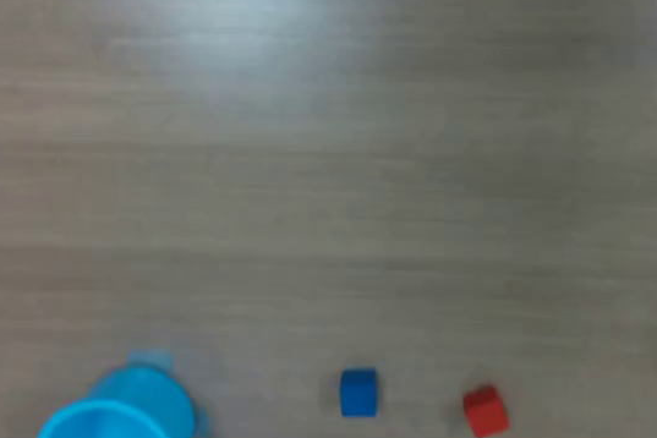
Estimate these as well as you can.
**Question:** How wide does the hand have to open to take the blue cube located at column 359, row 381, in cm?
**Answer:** About 2.6 cm across.

